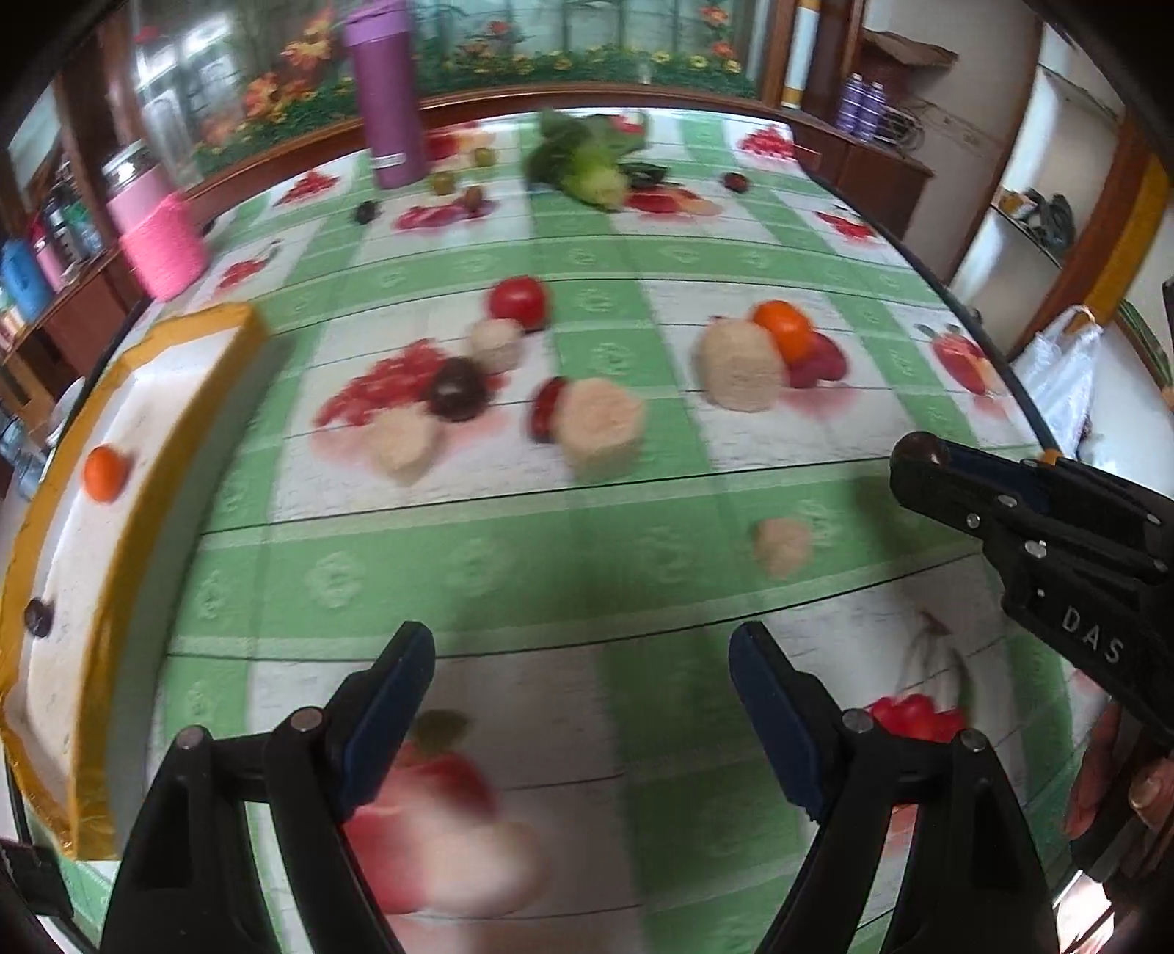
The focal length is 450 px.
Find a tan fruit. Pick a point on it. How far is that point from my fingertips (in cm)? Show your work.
Where the fingertips would meet: at (579, 622), depth ≈ 13.1 cm
Tan fruit: at (596, 425), depth ≈ 15.2 cm
Ahead = object depth - fingertip depth = 15.2 - 13.1 = 2.1 cm
Right of the fingertips ≈ 0.6 cm
Down from the fingertips ≈ -6.2 cm
Distance = sqrt(ahead^2 + right^2 + down^2) = sqrt(2.1^2 + 0.6^2 + (-6.2)^2) = 6.6 cm
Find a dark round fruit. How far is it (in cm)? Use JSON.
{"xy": [458, 395], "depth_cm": 17.8}
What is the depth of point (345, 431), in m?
0.187
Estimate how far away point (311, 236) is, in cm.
30.1
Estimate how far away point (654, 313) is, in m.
0.229
